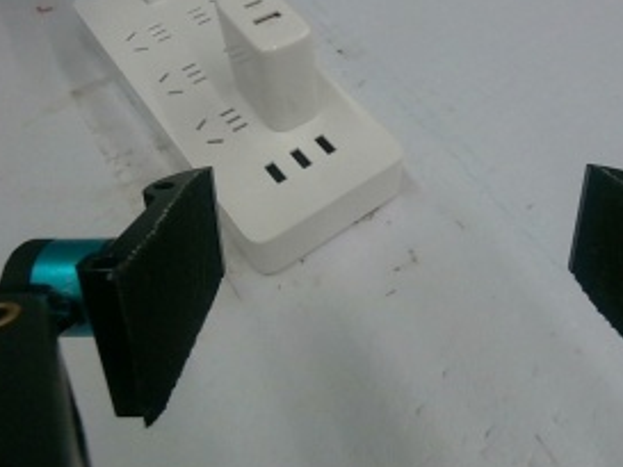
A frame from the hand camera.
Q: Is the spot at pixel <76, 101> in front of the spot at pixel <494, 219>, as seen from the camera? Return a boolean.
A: false
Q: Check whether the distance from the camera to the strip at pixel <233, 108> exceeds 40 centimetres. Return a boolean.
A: false
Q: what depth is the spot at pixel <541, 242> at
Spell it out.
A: twenty-three centimetres
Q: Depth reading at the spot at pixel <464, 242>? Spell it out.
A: twenty-four centimetres
